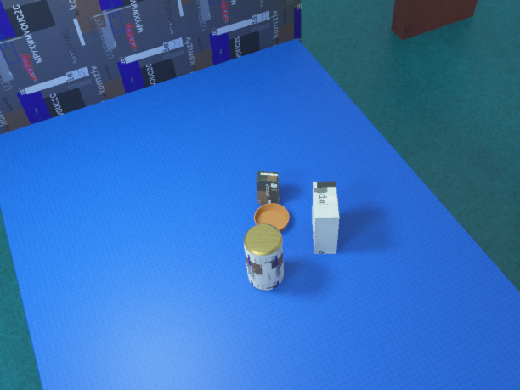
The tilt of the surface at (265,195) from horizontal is 90°.
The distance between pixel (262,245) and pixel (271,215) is 8in.
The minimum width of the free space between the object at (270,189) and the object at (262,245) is 5in.
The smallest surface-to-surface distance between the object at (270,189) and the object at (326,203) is 3in.
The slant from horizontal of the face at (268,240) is 0°.
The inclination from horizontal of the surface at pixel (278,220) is 0°.
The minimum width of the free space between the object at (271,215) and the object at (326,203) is 2in.
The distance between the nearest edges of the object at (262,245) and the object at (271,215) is 2in.
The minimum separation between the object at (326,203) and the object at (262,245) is 3in.
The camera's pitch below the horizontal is 50°.
